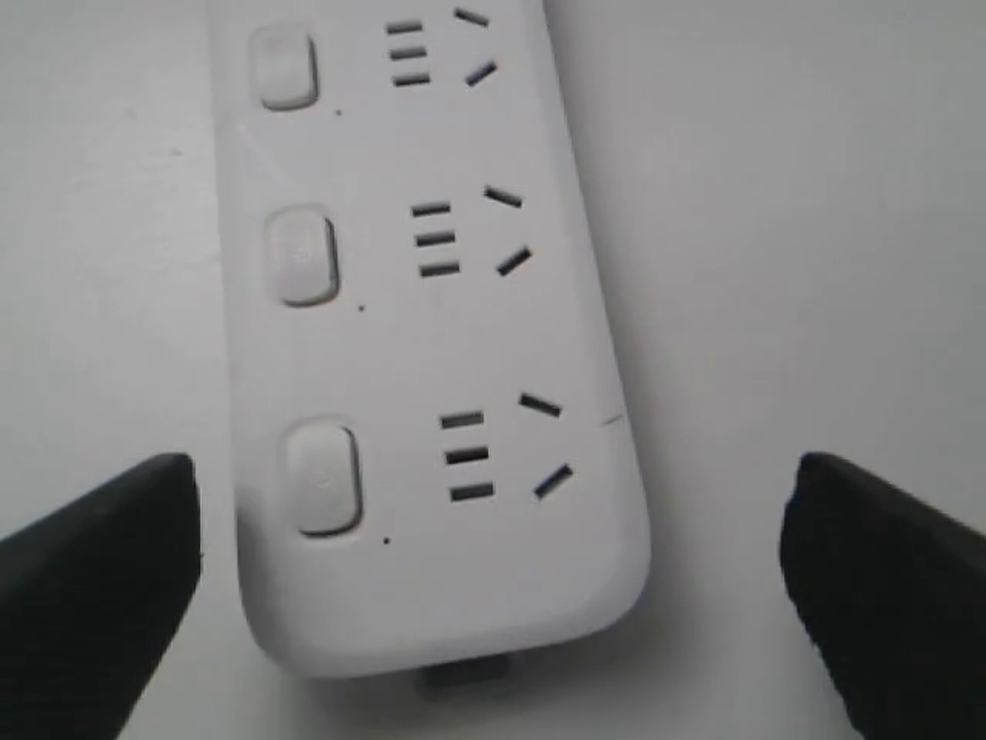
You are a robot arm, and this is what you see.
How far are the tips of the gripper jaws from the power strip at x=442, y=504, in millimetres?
11 millimetres

